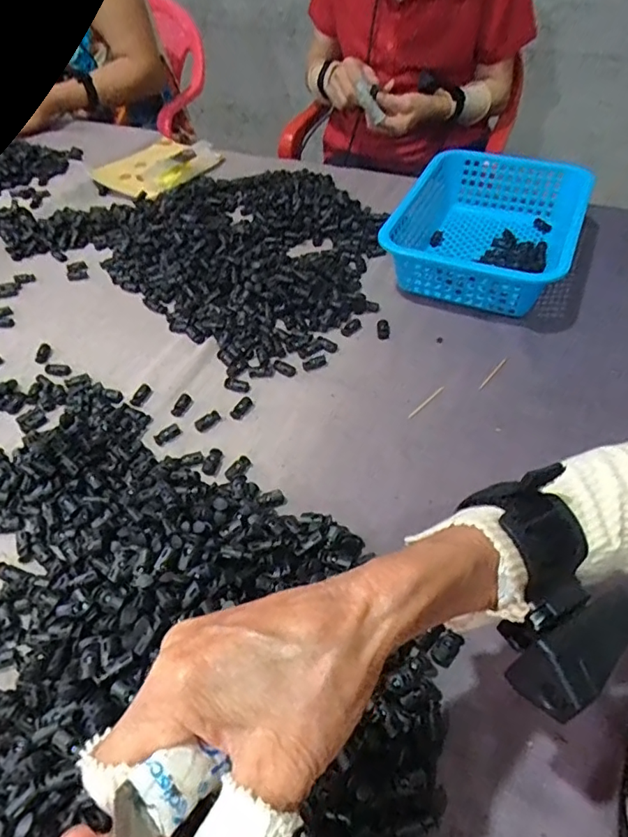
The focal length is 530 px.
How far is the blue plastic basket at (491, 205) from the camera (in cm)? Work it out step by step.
Edges: (386, 220), (572, 262)
Actual span ≈ 25.3 cm
Span in pixels = √((572 - 386)² + (262 - 220)²) = 191 px
Distance = focal length × actual span / span in pixels = 530 × 25.3 / 191 = 70.2 cm
